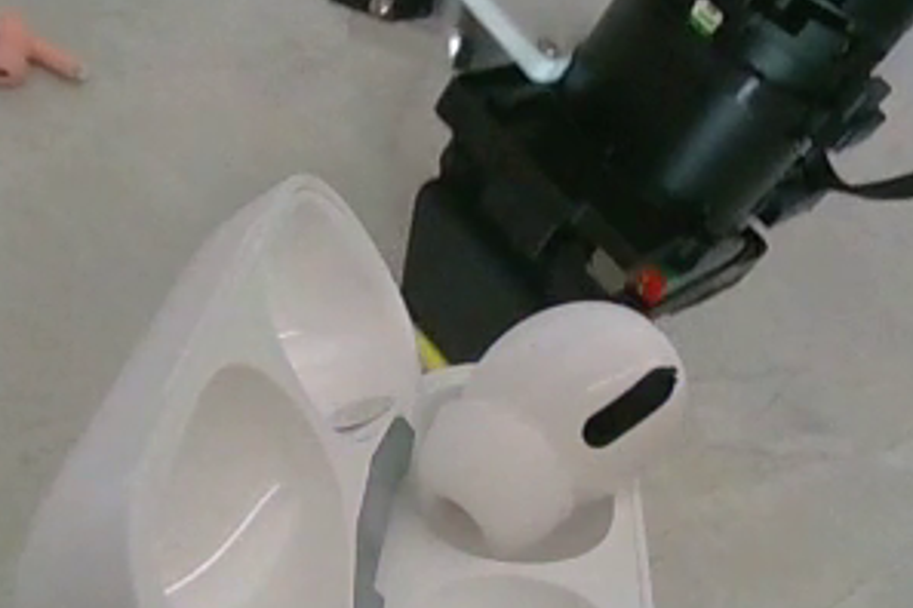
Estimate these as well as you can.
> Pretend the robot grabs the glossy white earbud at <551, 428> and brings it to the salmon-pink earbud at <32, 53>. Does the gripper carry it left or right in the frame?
left
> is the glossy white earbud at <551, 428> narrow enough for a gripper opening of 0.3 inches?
No
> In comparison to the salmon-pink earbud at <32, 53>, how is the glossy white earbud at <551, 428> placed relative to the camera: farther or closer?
closer
